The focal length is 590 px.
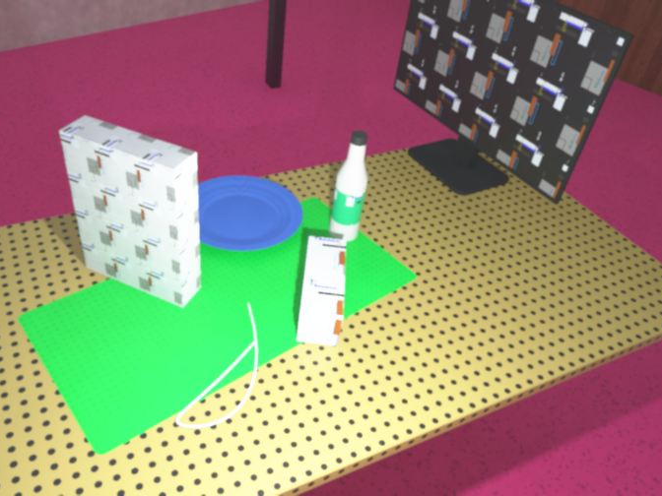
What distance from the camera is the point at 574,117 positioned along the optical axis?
1174 millimetres

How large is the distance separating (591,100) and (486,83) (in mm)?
265

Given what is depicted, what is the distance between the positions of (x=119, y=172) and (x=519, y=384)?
2.368 feet

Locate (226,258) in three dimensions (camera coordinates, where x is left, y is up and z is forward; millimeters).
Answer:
(203, -20, 1134)

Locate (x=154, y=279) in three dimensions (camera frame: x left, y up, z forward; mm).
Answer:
(305, -54, 1007)

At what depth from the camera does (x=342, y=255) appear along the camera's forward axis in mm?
1069

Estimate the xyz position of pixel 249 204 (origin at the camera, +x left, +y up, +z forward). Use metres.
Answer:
(0.176, 0.095, 1.270)

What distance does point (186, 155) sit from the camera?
87.2cm

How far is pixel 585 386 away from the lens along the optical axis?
72.55 inches

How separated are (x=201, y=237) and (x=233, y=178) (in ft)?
0.71

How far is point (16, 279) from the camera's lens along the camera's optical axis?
40.34 inches

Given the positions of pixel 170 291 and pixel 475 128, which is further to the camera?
pixel 475 128

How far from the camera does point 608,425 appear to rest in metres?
1.74

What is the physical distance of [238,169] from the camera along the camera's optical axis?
8.309 feet

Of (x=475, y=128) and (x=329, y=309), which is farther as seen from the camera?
(x=475, y=128)

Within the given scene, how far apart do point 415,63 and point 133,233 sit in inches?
35.27

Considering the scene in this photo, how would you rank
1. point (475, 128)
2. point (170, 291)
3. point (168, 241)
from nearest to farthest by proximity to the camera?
point (168, 241), point (170, 291), point (475, 128)

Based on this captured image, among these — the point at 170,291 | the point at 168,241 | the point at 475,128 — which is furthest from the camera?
the point at 475,128

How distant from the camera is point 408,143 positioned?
2.88m

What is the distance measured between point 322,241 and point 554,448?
1.01m

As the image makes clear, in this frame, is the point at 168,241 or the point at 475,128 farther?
the point at 475,128

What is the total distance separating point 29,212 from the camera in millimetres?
2154

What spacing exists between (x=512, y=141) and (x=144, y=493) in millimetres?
1014
